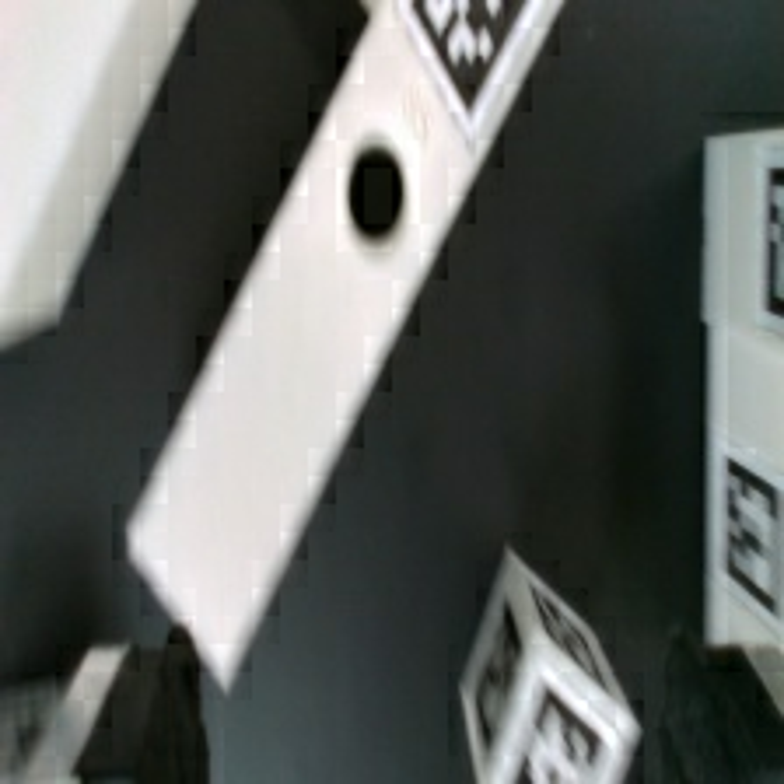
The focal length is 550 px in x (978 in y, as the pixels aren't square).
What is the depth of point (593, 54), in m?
0.16
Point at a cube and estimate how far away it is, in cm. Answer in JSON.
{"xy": [554, 673], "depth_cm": 15.0}
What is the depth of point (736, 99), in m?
0.17
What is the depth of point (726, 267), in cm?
16.2
